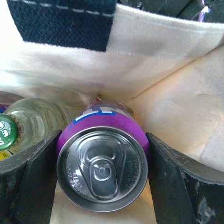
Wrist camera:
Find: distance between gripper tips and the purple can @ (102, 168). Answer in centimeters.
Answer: My estimate: 4.6 cm.
